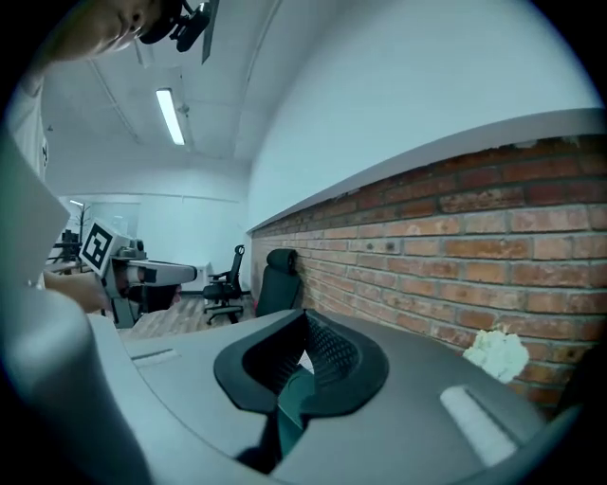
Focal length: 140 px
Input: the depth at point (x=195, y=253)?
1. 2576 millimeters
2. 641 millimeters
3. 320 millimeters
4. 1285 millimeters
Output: 1
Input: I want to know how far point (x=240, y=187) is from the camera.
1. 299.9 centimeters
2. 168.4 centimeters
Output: 1
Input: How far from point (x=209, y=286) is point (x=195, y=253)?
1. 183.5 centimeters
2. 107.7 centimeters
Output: 2
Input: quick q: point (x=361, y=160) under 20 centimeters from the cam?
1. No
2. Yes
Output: 1
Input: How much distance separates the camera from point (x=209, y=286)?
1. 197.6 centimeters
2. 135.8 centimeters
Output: 1
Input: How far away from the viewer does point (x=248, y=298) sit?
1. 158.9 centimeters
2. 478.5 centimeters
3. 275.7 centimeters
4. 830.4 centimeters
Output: 3
